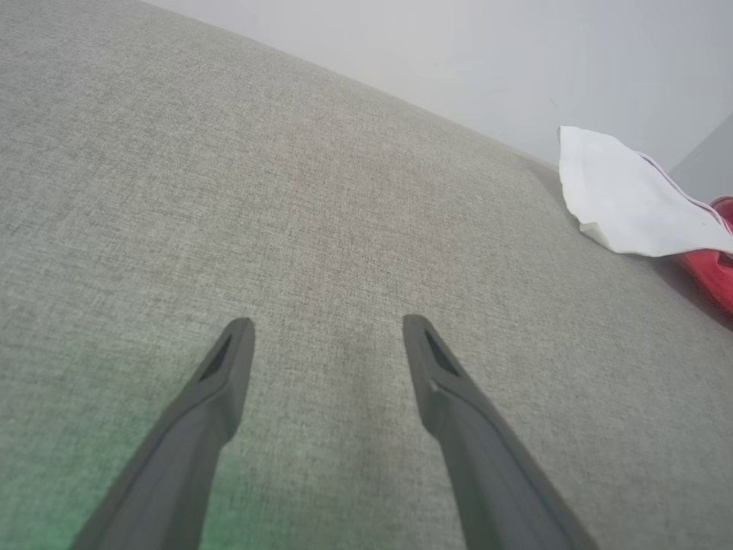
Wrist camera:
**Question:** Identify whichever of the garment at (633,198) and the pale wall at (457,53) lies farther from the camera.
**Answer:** The pale wall.

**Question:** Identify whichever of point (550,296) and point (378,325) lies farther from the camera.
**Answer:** Point (550,296).

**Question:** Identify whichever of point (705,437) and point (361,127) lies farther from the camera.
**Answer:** Point (361,127).

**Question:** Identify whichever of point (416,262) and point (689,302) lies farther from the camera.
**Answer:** Point (689,302).

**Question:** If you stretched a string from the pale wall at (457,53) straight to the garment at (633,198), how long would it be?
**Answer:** 31.6 centimeters.

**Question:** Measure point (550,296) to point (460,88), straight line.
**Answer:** 41.2 centimeters.

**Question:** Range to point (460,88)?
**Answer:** 50.6 centimeters.

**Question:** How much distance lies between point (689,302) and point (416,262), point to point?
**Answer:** 20.3 centimeters.

